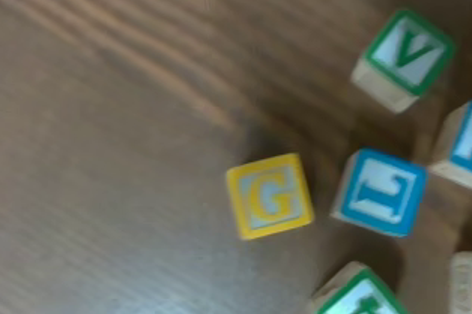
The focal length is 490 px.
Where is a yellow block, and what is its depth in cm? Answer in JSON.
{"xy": [266, 187], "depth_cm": 20.1}
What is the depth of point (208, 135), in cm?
23.1
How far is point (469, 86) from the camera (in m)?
0.24
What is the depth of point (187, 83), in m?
0.23
